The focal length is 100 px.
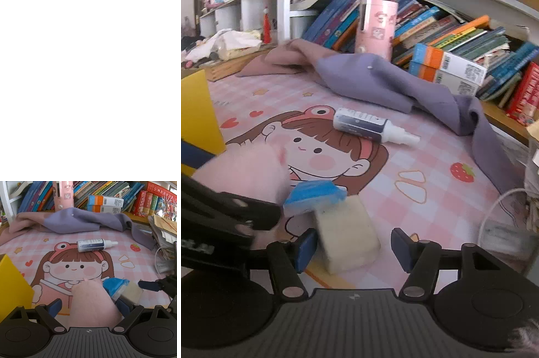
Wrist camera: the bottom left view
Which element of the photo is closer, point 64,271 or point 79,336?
point 79,336

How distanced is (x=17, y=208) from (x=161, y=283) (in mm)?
690

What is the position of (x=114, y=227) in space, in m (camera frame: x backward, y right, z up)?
(-0.344, 0.097, 0.156)

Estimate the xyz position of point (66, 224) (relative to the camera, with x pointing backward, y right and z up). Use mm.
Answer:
(-310, -72, 151)

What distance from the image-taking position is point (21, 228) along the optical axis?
325 mm

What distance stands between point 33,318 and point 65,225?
0.992 feet

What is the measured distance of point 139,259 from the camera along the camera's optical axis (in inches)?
10.69

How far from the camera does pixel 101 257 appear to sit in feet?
0.89

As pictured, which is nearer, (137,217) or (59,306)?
(59,306)

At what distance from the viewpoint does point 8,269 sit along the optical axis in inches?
4.55

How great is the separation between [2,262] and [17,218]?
0.36m

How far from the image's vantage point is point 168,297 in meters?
0.20

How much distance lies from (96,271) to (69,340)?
199mm

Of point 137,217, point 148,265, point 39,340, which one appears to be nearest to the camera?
point 39,340

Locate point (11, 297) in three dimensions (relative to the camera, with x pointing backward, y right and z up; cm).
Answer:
(-12.0, -11.9, -4.1)

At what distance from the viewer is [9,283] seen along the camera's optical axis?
0.383ft

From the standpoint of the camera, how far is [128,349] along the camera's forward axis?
39 mm

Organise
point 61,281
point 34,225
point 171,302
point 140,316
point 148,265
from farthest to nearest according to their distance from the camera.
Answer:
point 34,225 > point 148,265 > point 61,281 > point 171,302 > point 140,316

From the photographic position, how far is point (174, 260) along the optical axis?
0.23 m

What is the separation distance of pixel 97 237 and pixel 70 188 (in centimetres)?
23.3

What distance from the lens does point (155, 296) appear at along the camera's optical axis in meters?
0.20

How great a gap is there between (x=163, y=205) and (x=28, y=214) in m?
0.58

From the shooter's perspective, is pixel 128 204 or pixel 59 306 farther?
pixel 128 204
